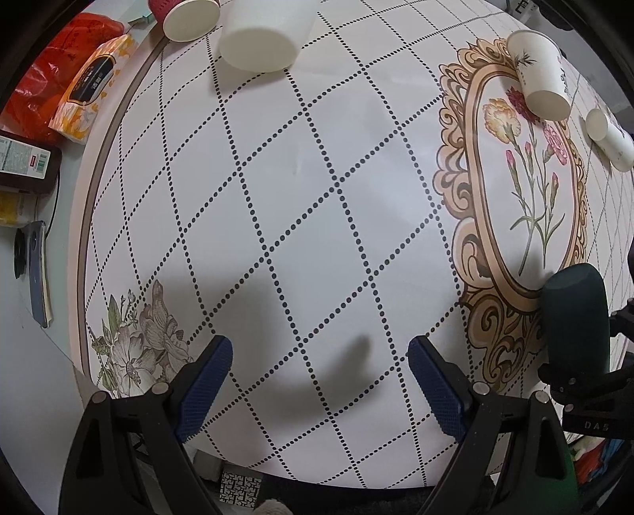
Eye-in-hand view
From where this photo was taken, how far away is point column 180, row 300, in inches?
6.1

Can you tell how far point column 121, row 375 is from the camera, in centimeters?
16.4

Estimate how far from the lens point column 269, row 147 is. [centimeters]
14.7

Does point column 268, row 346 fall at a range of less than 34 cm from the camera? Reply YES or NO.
YES

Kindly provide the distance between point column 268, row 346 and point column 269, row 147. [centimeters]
13.3

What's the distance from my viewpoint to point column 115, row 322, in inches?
6.3

